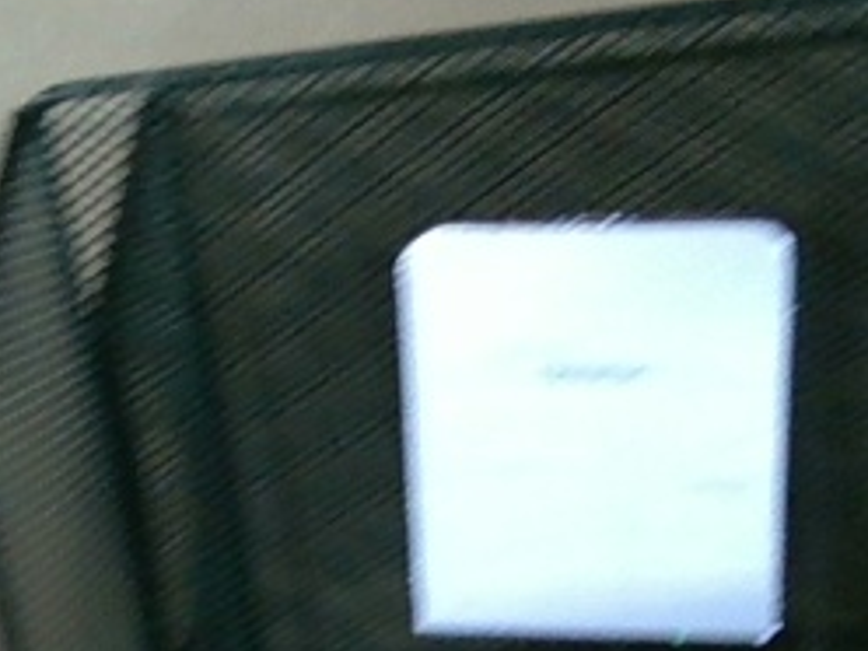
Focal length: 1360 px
Ignore everything else; how wide is the pale phone @ (596,428) in inches?
About 3.0 inches.

